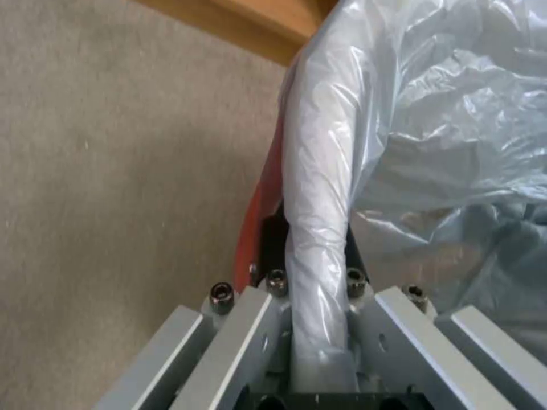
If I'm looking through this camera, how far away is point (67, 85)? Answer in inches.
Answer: 13.3
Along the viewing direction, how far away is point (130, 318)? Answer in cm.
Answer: 30.4
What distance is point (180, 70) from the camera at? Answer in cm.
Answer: 39.4
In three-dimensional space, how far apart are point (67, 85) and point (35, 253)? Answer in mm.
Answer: 156
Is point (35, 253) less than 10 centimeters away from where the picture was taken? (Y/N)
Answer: N
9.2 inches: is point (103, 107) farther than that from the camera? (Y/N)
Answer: Y
